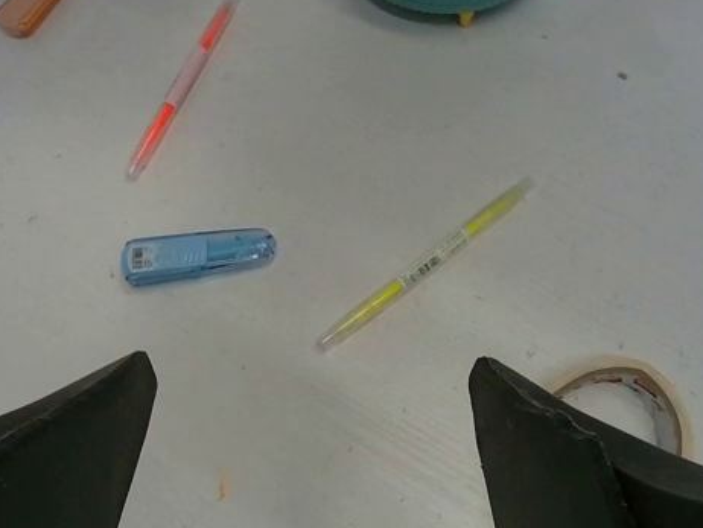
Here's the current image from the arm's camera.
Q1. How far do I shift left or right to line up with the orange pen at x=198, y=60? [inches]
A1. The lateral move that lines the hand up with the orange pen at x=198, y=60 is 3.4 inches to the left.

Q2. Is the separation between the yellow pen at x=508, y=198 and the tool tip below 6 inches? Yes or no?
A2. No

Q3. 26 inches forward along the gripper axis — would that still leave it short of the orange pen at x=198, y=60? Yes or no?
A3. No

